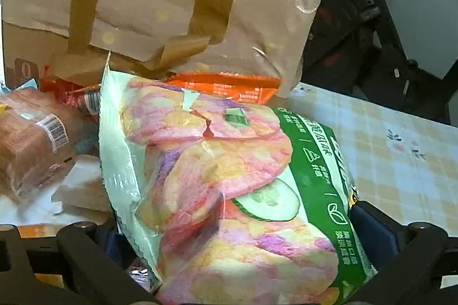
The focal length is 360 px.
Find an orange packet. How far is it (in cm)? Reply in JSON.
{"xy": [225, 82], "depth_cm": 21.8}
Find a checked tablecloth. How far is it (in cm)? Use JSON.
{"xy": [401, 146], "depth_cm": 43.7}
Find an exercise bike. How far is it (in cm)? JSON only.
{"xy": [386, 24], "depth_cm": 118.0}
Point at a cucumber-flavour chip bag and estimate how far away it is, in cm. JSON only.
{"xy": [225, 185], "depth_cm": 10.1}
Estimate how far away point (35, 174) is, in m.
0.23
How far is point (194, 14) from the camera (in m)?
0.26
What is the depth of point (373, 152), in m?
0.41
